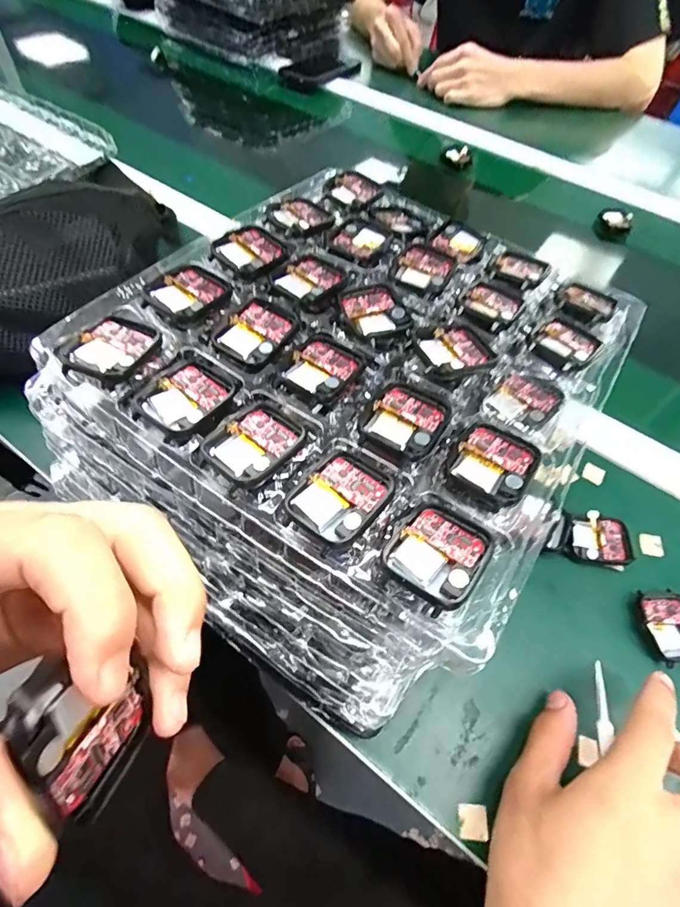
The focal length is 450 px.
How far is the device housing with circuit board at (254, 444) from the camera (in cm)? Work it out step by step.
Edges: (225, 477), (287, 417)
Actual span ≈ 4.1 cm
Span in pixels = √((287 - 225)² + (477 - 417)²) = 86 px
Depth = focal length × actual span / span in pixels = 450 × 4.1 / 86 = 21.5 cm
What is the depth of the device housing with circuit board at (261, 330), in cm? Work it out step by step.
Edges: (280, 307), (232, 360)
Actual span ≈ 4.0 cm
Span in pixels = √((280 - 232)² + (360 - 307)²) = 72 px
Depth = focal length × actual span / span in pixels = 450 × 4.0 / 72 = 25.0 cm
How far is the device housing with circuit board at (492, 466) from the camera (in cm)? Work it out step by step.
Edges: (454, 446), (527, 486)
Actual span ≈ 4.0 cm
Span in pixels = √((527 - 454)² + (486 - 446)²) = 83 px
Depth = focal length × actual span / span in pixels = 450 × 4.0 / 83 = 21.7 cm
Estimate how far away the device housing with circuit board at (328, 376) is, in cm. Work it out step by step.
Edges: (339, 345), (300, 399)
Actual span ≈ 3.6 cm
Span in pixels = √((339 - 300)² + (399 - 345)²) = 67 px
Depth = focal length × actual span / span in pixels = 450 × 3.6 / 67 = 24.2 cm
